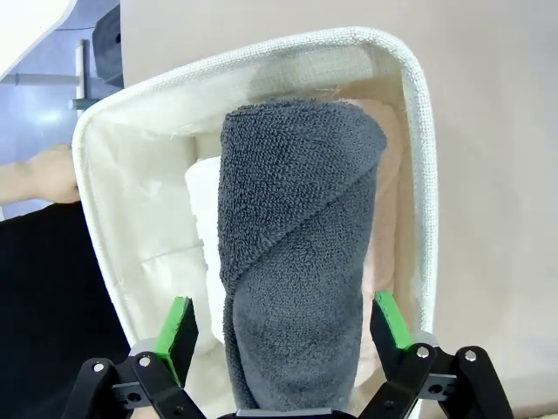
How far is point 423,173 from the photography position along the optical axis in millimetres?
123

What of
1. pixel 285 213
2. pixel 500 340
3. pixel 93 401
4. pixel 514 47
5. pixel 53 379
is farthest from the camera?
pixel 53 379

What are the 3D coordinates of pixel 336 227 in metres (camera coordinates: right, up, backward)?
(0.024, -0.005, -0.126)

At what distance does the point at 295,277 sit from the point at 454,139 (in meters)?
0.185

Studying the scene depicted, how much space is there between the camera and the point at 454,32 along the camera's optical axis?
198mm

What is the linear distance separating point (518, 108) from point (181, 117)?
0.864 feet

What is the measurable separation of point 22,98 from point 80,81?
0.737 metres

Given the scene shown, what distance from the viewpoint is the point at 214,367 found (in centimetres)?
31.2

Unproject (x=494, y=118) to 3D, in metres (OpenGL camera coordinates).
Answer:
(0.174, 0.077, -0.204)

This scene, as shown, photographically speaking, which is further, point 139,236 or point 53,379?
point 53,379

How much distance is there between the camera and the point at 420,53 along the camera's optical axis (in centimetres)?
21.2

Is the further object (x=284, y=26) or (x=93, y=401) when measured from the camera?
(x=284, y=26)

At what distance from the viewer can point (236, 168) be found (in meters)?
0.124

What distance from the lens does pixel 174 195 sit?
27.8cm

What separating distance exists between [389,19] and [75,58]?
1778 mm

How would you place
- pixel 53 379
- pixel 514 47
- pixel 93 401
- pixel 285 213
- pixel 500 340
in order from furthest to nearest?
pixel 53 379 > pixel 500 340 > pixel 514 47 > pixel 285 213 > pixel 93 401

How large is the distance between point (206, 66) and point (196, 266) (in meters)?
0.201

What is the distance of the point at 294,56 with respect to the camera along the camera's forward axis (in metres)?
0.140

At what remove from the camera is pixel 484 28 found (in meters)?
0.188

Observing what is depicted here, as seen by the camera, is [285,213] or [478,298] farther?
[478,298]

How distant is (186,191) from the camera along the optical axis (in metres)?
0.287

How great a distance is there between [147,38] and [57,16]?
0.824 feet

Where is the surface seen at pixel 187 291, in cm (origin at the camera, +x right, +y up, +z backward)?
(-8.9, -7.5, -29.3)
